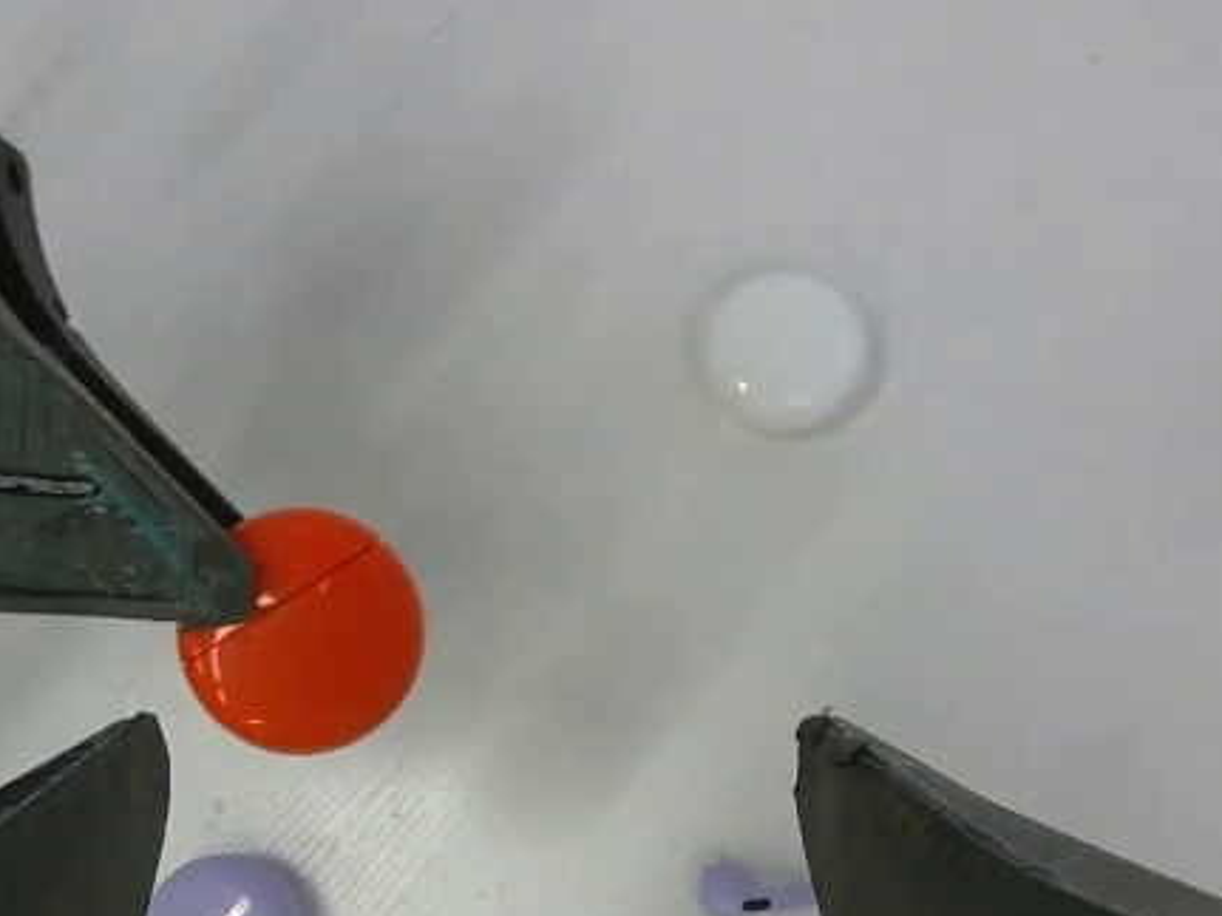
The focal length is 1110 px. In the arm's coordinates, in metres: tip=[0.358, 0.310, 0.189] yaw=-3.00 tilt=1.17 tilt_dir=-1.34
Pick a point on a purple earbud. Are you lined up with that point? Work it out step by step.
Purple earbud: at (730, 891)
Going straight down, the gripper lands at: (605, 833)
Offset right in the picture ≈ 0.034 m
Offset up in the picture ≈ -0.016 m
Picture right, in the arm's axes = (cos(yaw), sin(yaw)) = (cos(-3.00), sin(-3.00)) = (-0.990, -0.141)
Picture up, in the arm's axes = (-sin(yaw), cos(yaw)) = (0.141, -0.990)
Move = offset right × picture right + offset up × picture up = 0.034 × (-0.990, -0.141) + (-0.016) × (0.141, -0.990) = (-0.036, 0.011) m
Target = tip + move = (0.358, 0.310) + (-0.036, 0.011) = (0.322, 0.321) m
Length of the move = √((-0.036)² + 0.011²) = 0.038 m
Lined up (within 0.02 m)? 0.038 ≥ 0.02, so no
